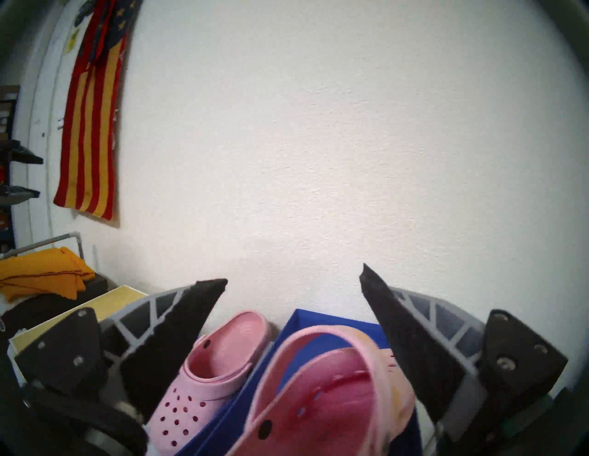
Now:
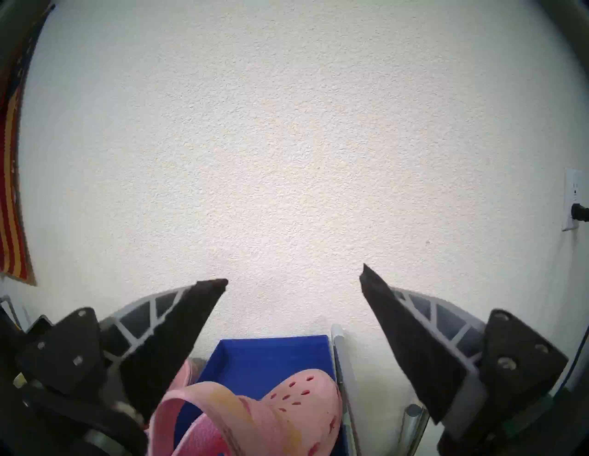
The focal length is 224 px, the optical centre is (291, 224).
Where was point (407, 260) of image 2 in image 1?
[491, 272]
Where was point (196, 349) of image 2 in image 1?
[269, 312]
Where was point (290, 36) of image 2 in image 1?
[419, 43]
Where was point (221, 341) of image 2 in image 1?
[296, 310]
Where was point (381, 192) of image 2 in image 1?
[483, 202]
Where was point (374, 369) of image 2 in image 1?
hidden
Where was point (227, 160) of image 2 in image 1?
[343, 146]
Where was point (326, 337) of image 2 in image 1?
hidden
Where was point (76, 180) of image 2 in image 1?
[191, 140]
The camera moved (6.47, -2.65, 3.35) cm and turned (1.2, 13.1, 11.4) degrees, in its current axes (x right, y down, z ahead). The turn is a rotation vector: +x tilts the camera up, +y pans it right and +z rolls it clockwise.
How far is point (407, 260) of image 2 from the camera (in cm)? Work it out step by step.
Same point in image 1: (491, 272)
Lens distortion: too large to triangulate
Depth ≈ 30.5 cm
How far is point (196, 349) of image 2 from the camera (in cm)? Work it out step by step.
Same point in image 1: (269, 312)
Lens distortion: too large to triangulate
Depth ≈ 36.1 cm
